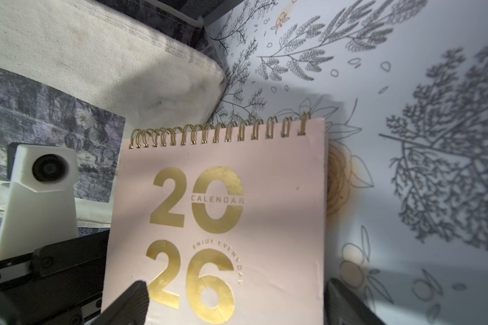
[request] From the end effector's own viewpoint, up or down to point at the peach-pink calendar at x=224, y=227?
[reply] up
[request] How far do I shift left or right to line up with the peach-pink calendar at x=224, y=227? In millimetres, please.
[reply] left 6
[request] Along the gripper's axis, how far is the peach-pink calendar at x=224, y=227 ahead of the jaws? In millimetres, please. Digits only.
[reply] 22
